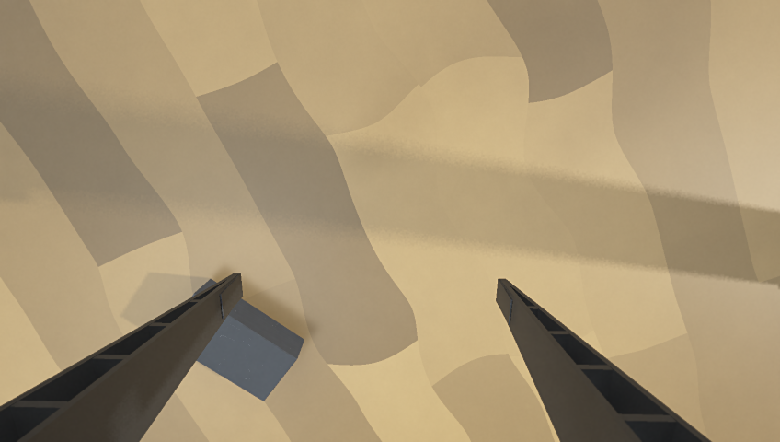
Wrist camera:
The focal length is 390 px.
**Question:** Within 2 in, is the end effector aimed at the block at (251, 349)? Reply YES or NO.
**Answer:** NO.

**Question:** How far ahead of your fingertips is the block at (251, 349), counting only the way the gripper faces? (Unit: inches) Leave out the unit.
**Answer:** 2.7

**Question:** Determine the left-right offset of the point at (30, 142) from the fingertips. (Unit: inches)
**Answer:** 8.5 to the left

**Question:** What's the sideways correction so the jaws line up with the point at (143, 63)? (Unit: inches)
**Answer:** 5.5 to the left

**Question:** Relative to the claw's center line in the wrist camera, how far up or down is the point at (378, 9)? (Unit: inches)
**Answer:** 5.1 up

